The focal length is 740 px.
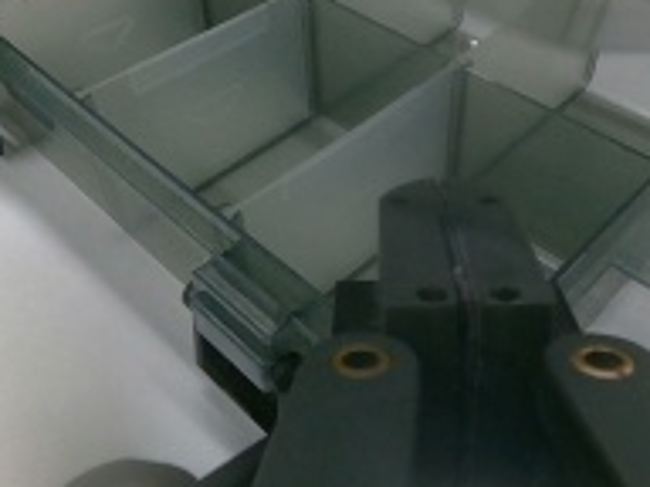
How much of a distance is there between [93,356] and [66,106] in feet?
0.169

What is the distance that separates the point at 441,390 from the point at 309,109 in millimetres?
134

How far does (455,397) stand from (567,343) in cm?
1.4

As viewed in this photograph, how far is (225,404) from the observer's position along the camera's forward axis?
0.147m

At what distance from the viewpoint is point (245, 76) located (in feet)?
0.584

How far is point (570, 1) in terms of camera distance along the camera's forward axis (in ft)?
0.593

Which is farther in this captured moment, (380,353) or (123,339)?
(123,339)

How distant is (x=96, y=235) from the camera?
0.181 meters

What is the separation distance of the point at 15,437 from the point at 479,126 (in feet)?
0.367

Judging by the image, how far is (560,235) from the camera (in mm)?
160

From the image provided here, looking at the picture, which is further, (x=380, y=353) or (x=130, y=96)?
(x=130, y=96)

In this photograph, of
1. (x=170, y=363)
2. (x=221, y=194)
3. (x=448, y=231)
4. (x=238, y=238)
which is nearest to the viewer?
(x=448, y=231)

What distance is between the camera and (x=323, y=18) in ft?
0.589

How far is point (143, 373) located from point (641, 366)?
10.8 centimetres

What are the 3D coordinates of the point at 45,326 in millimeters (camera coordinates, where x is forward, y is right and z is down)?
(163, -59, 17)

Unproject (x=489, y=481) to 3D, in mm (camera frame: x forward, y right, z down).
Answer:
(81, 18, 26)

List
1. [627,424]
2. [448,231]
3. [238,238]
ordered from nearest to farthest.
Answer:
1. [627,424]
2. [448,231]
3. [238,238]

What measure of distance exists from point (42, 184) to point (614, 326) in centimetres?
14.4

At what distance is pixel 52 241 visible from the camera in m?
0.180

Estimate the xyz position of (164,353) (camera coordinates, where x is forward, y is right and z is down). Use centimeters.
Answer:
(15.6, -3.3, 2.2)

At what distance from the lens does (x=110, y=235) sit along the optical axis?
0.181 meters

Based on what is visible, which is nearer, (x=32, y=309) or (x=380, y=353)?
(x=380, y=353)

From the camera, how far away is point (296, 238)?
0.460 feet
